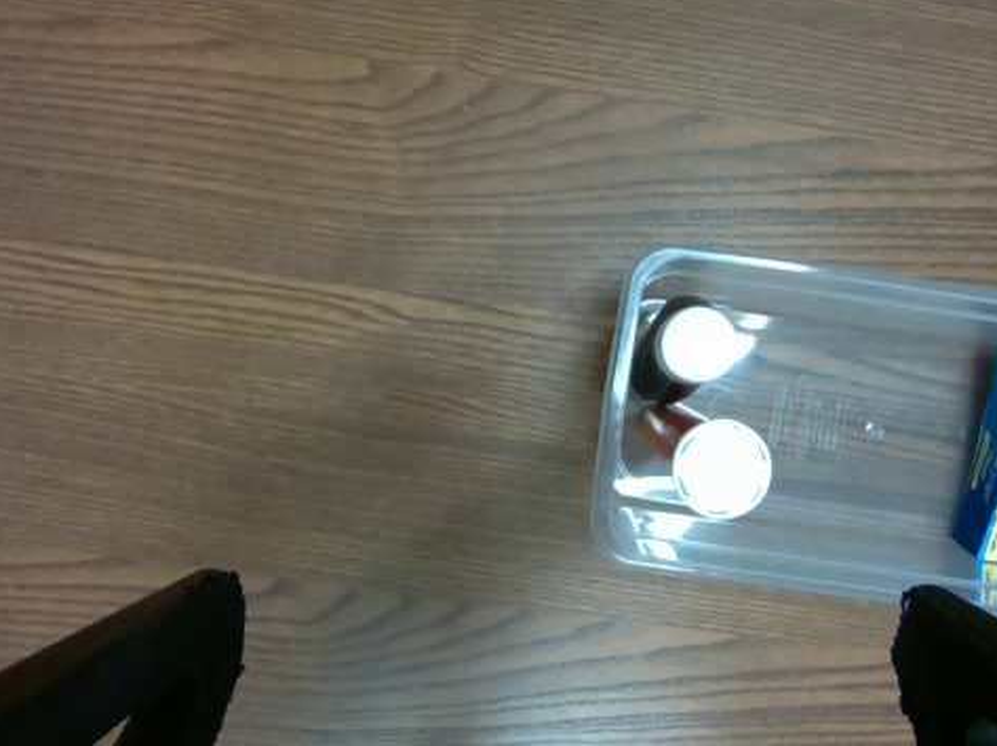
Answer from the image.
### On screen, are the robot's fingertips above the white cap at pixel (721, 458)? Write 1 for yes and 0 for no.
0

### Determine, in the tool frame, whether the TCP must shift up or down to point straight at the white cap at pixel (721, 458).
down

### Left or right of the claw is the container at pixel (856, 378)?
right

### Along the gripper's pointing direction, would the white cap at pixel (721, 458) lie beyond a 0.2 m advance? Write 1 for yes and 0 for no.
0

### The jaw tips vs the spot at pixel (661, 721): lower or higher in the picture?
higher

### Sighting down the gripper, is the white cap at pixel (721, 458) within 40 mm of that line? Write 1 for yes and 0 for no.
0

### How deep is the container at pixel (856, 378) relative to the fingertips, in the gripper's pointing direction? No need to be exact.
about 27 cm

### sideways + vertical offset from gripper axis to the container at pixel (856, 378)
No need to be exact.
16 cm right, 10 cm down

